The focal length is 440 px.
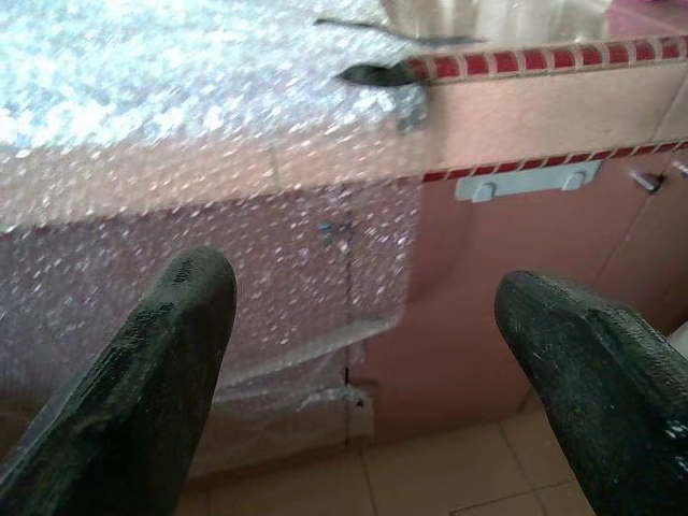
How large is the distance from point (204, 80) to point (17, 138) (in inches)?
4.25

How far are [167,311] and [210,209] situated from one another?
21.2 centimetres

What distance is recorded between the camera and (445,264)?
18.67 inches

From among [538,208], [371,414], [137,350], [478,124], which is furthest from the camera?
[371,414]

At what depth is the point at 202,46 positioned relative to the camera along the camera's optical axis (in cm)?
29.1

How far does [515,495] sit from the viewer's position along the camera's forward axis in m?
0.825

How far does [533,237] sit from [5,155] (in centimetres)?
47.0

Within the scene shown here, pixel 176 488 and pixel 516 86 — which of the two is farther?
pixel 516 86

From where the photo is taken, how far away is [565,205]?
0.461 meters

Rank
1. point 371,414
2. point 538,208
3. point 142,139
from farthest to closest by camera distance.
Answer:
point 371,414
point 538,208
point 142,139

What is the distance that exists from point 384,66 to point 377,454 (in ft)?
2.590

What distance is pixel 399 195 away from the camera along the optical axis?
0.997ft

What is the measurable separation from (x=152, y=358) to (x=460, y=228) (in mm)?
407

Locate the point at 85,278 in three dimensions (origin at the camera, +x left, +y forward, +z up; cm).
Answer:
(17.3, 28.7, -1.5)

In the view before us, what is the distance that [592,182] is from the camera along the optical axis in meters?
0.447

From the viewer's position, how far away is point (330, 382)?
58.0cm

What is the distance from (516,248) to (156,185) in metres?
0.392

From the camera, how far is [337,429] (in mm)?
709

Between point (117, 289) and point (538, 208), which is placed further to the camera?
point (538, 208)

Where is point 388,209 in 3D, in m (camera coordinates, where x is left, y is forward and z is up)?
(-0.031, 0.310, 0.034)

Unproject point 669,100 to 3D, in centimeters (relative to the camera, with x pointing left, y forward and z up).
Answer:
(-25.8, 34.0, 12.3)

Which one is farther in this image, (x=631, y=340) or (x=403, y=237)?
(x=403, y=237)

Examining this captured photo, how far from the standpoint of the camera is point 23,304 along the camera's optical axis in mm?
293
